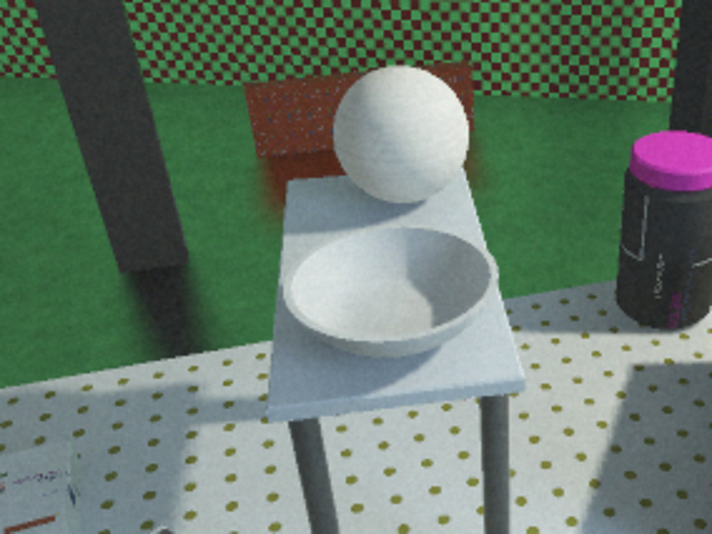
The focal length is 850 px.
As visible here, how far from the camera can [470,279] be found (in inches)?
13.72

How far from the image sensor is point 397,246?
14.58 inches

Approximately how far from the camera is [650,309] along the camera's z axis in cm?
55.0

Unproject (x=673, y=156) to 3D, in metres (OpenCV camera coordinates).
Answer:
(0.200, -0.071, 0.510)

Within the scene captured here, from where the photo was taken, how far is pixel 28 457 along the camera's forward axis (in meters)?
0.505

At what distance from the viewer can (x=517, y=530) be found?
0.435m

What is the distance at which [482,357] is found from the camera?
0.324m

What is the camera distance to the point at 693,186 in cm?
49.6

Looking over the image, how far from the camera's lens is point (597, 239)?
2.196m

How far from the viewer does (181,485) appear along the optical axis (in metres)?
0.498
